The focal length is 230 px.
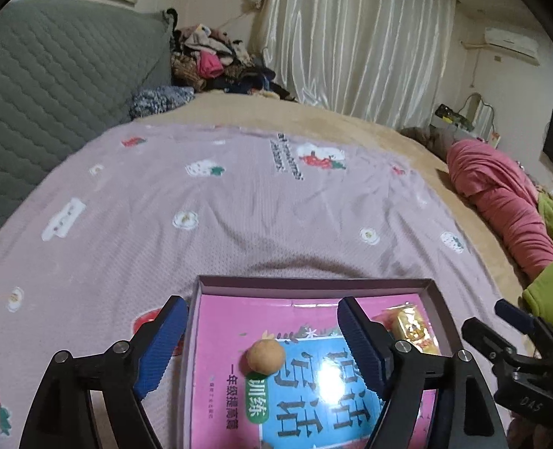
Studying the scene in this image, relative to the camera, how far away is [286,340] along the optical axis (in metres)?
0.204

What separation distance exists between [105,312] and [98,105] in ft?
2.453

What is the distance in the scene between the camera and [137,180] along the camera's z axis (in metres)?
0.345

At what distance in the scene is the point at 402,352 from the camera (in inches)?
2.69

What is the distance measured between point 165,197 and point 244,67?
4.873 feet

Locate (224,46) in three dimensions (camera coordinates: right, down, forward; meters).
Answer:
(-0.347, -1.290, 1.277)

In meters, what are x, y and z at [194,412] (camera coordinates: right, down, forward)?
(-0.065, 0.152, 0.134)

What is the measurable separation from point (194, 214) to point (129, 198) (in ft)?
0.386

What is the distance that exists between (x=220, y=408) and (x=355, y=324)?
0.468 feet

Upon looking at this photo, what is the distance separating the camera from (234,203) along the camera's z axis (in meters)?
0.339

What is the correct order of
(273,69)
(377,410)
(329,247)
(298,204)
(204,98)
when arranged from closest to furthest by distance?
(377,410), (329,247), (298,204), (204,98), (273,69)

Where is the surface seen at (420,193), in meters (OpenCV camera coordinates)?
(0.383, -0.087, 0.529)

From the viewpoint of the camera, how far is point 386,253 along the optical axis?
316mm

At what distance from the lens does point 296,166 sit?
0.485 meters

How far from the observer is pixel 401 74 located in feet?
6.372

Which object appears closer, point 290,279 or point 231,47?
point 290,279

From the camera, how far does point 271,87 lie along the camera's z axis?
1.663 metres

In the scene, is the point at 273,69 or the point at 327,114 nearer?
the point at 327,114

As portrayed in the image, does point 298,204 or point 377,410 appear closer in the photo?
point 377,410

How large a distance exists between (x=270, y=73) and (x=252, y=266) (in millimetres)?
1925

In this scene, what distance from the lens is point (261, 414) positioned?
14.6 cm

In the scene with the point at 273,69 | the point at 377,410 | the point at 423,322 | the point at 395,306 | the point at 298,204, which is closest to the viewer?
the point at 377,410

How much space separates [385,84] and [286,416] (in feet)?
9.242
